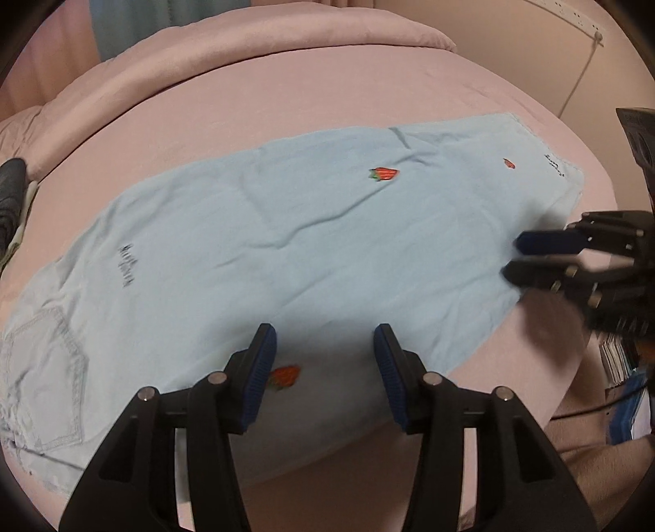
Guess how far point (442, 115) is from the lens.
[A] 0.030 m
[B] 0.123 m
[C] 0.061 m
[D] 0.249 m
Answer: D
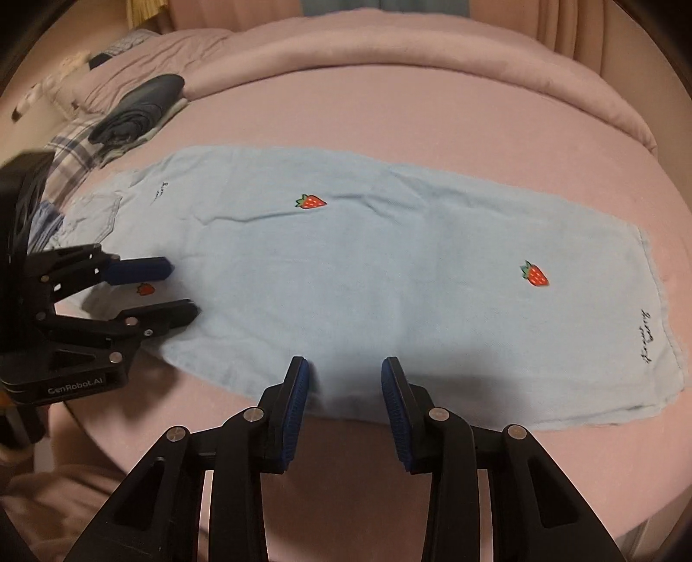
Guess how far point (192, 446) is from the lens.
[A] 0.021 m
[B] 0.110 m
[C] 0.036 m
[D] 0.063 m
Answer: D
